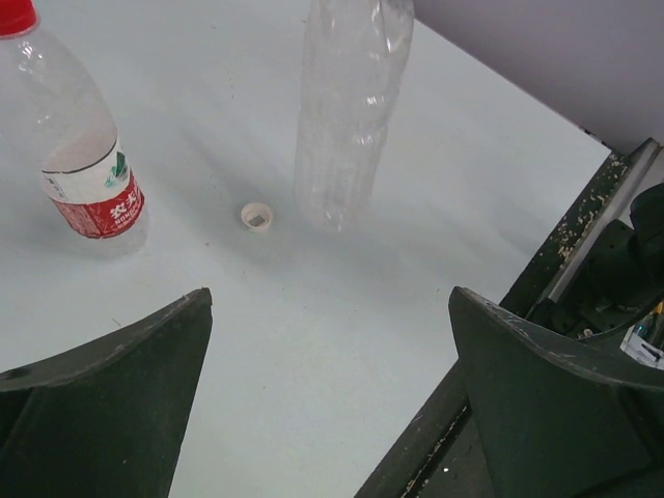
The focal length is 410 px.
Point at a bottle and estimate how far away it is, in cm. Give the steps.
Pixel: (56, 119)
Edge pixels: (22, 158), (102, 98)
Apparent size = √((102 − 22)² + (158 − 98)²) = 100 px
True size ≈ 6.2 cm
Distance from the camera = focal length × true size / apparent size = 410 × 6.2 / 100 = 25.4 cm
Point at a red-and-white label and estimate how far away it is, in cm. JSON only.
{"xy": [100, 199], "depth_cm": 29.6}
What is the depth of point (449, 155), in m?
0.516
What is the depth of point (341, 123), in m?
0.283
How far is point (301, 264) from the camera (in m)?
0.403
